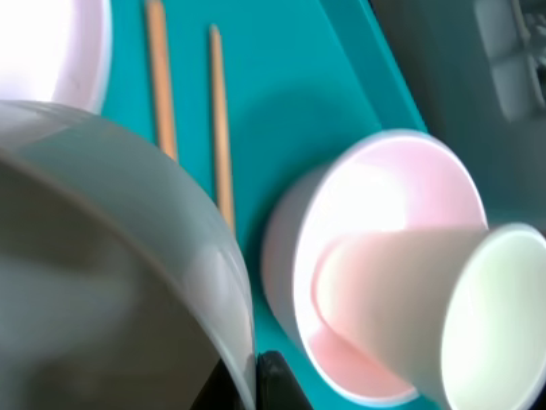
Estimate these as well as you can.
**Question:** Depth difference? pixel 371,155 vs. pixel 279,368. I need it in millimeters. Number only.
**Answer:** 109

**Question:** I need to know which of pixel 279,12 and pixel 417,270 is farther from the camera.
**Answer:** pixel 279,12

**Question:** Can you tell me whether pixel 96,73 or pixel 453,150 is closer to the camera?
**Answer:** pixel 96,73

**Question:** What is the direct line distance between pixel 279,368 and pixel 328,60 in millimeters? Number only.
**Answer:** 180

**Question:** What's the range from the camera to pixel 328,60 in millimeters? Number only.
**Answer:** 225

